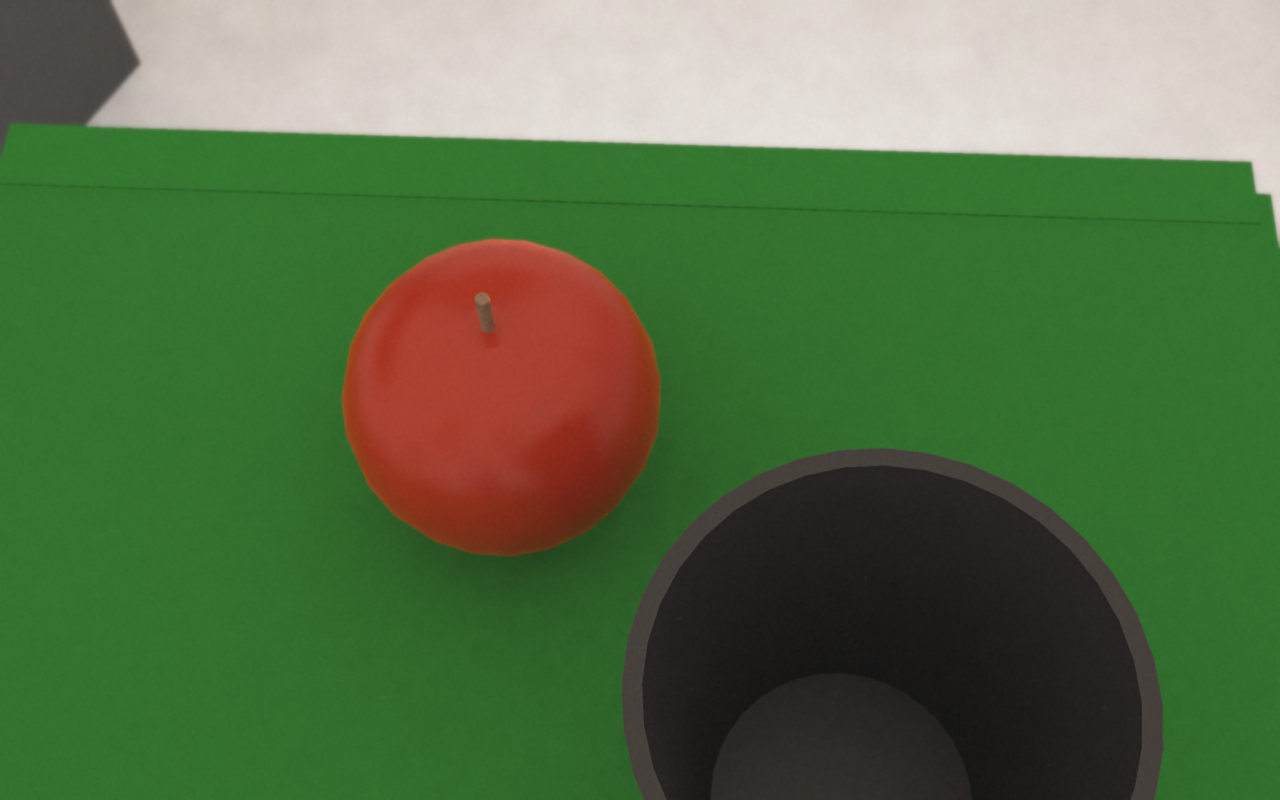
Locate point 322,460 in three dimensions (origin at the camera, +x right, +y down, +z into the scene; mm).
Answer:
(-67, 13, 334)

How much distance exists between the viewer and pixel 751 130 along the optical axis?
181.8cm

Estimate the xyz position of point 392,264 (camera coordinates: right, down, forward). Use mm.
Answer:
(-56, -31, 355)

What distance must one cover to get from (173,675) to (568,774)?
82 mm

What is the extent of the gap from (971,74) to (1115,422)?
5.213 feet

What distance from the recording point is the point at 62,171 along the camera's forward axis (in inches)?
14.44

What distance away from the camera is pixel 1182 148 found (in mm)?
1797

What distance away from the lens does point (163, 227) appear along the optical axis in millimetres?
360

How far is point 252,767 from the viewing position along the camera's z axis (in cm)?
30.5

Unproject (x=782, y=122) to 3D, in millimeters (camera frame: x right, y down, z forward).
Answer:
(165, -321, 1823)

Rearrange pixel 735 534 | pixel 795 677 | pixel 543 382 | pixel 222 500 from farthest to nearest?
pixel 222 500
pixel 795 677
pixel 543 382
pixel 735 534

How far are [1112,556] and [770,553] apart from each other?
9.6 cm

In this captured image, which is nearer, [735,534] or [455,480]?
[735,534]

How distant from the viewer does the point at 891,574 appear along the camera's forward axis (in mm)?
274

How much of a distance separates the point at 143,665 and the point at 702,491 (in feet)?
0.388

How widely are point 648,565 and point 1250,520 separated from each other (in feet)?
0.408

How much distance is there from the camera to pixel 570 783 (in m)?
0.303

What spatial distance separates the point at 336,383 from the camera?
1.121 ft

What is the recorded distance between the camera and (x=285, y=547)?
0.325 metres

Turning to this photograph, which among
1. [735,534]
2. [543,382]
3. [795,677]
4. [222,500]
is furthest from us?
[222,500]

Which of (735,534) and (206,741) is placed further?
(206,741)

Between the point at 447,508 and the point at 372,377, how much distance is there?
28 mm
